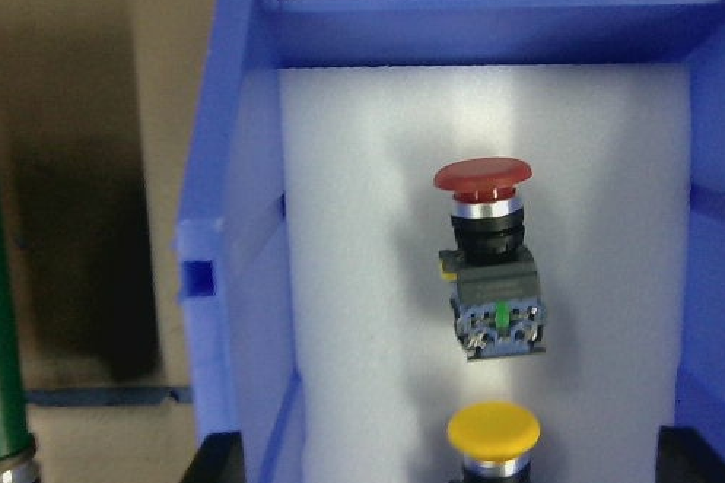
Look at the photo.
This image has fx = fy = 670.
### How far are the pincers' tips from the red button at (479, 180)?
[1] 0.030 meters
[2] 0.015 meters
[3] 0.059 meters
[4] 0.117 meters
4

